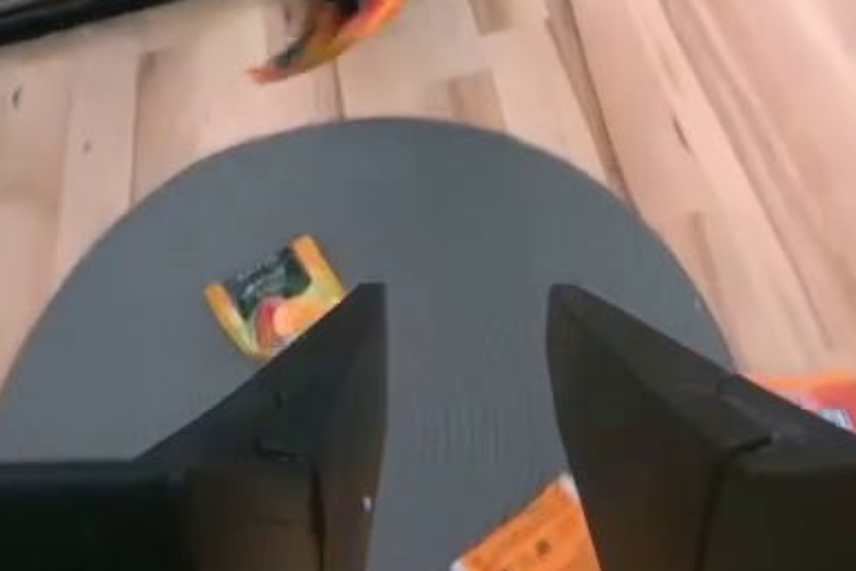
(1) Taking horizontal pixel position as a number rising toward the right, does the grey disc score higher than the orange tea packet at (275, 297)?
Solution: yes
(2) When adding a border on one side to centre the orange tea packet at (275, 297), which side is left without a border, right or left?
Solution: right
